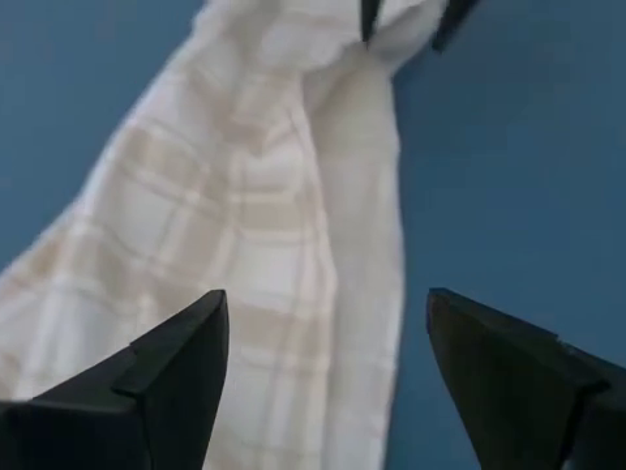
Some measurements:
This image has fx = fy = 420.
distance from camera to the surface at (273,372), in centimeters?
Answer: The z-distance from the camera to the surface at (273,372) is 20.0 cm.
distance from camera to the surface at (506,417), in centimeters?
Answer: The z-distance from the camera to the surface at (506,417) is 7.5 cm.
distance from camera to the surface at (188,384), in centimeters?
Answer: The z-distance from the camera to the surface at (188,384) is 7.5 cm.
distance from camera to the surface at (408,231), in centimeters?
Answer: The z-distance from the camera to the surface at (408,231) is 24.3 cm.
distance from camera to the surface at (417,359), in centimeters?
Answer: The z-distance from the camera to the surface at (417,359) is 20.3 cm.
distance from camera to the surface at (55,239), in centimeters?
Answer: The z-distance from the camera to the surface at (55,239) is 24.6 cm.
